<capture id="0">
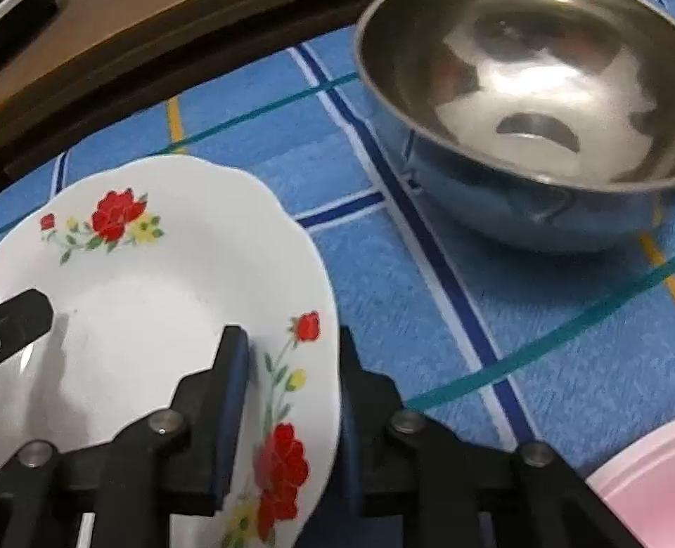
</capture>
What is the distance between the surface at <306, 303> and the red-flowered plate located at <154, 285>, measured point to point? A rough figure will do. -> ~7 cm
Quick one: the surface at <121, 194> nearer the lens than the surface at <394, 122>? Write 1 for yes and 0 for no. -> 0
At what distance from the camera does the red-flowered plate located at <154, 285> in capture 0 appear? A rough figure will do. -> ~15 cm
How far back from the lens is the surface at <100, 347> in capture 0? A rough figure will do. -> ~14 cm
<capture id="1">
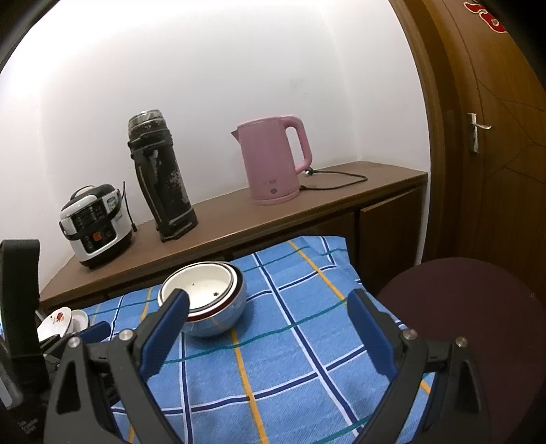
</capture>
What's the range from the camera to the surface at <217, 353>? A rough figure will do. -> ~23 cm
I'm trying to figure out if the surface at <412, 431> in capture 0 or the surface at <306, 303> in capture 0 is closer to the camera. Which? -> The surface at <412, 431> in capture 0
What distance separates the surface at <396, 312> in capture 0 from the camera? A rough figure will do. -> ~14 cm
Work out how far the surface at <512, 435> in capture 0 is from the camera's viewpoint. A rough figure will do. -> ~11 cm
